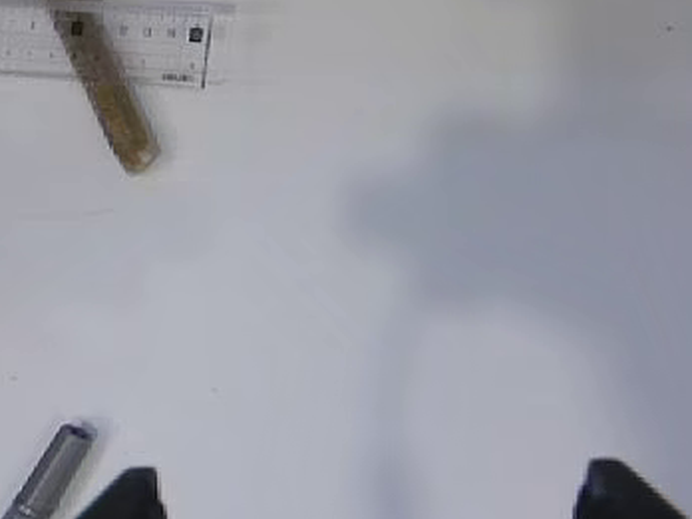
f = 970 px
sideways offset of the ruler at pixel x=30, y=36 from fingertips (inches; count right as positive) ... -5
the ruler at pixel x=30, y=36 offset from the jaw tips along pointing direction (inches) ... 11
